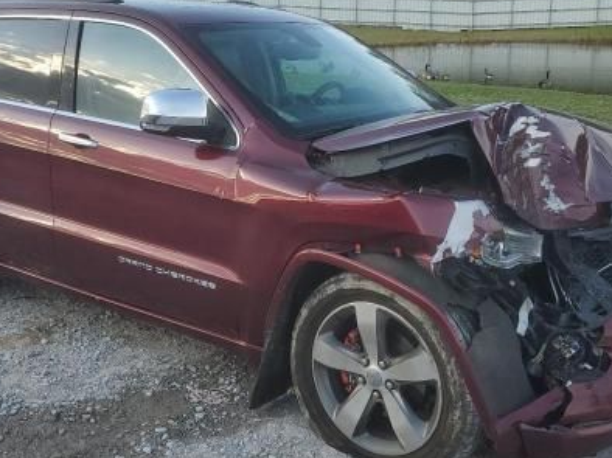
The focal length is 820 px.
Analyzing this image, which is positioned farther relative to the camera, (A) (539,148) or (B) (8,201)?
(B) (8,201)

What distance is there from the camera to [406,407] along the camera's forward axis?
321 cm

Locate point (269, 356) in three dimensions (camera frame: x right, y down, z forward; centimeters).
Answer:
(-16, 55, 353)

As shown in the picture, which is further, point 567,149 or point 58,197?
point 58,197

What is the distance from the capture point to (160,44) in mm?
3963

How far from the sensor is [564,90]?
20.1m

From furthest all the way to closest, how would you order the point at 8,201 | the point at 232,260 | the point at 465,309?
the point at 8,201
the point at 232,260
the point at 465,309

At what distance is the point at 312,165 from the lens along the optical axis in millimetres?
3430

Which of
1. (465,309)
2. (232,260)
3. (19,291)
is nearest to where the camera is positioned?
(465,309)

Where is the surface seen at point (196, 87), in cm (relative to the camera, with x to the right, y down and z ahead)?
(-50, -65, 378)

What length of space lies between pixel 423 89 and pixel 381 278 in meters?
1.99

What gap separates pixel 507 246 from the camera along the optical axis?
118 inches

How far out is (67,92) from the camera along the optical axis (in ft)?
14.0

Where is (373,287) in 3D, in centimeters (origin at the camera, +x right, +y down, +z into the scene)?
(26, 23, 316)

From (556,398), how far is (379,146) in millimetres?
1145

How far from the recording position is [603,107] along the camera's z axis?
14.6 metres

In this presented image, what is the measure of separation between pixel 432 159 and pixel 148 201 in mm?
1347

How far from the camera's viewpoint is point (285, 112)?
3751mm

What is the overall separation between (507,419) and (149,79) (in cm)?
229

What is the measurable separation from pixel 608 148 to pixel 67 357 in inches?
114

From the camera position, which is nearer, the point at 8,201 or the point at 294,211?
the point at 294,211

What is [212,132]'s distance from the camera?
3619 millimetres

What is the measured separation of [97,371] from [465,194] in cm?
220
